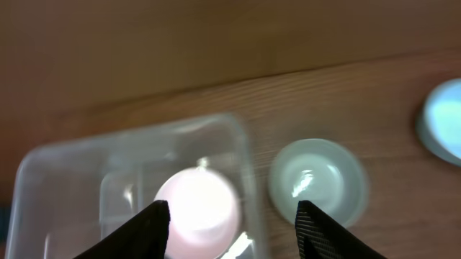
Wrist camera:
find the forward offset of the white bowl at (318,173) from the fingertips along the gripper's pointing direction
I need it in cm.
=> The white bowl at (318,173) is 22.0 centimeters ahead.
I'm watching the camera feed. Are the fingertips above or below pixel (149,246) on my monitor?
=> The fingertips appear above pixel (149,246) in the picture.
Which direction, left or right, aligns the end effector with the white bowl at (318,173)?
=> Pretty sure it's right.
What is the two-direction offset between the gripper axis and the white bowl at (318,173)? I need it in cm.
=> Shift 13.3 centimeters right and 13.6 centimeters down.
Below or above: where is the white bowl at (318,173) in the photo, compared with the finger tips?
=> The white bowl at (318,173) appears above the finger tips in the photo.
